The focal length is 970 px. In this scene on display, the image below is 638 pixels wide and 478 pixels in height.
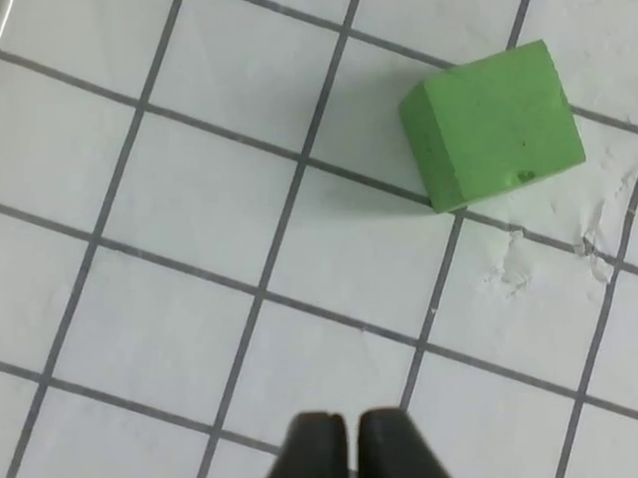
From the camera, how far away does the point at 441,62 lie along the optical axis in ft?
0.953

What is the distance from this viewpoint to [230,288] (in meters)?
0.276

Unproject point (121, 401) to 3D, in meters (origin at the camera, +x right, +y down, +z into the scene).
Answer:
(-0.055, 0.045, 0.270)

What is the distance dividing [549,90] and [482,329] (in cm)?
7.3

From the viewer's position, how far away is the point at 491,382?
28.2 centimetres

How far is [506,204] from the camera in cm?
28.8

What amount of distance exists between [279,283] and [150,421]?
0.173 feet

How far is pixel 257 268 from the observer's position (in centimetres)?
27.8

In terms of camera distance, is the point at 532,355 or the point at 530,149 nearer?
the point at 530,149

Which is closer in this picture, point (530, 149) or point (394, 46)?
point (530, 149)

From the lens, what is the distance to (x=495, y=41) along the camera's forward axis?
0.961ft

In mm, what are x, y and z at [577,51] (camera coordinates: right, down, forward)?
(78, -57, 295)

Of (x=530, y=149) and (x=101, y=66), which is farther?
(x=101, y=66)

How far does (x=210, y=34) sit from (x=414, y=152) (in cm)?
6.9

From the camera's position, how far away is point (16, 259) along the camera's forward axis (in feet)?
0.886

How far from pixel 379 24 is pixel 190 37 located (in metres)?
0.056

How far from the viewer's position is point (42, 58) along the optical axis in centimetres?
27.7

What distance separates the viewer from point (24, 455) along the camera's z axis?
0.871 feet

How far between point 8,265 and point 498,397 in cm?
14.4

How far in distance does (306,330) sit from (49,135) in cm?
9.2

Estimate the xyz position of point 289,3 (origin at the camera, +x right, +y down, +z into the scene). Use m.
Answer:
(-0.009, -0.070, 0.287)
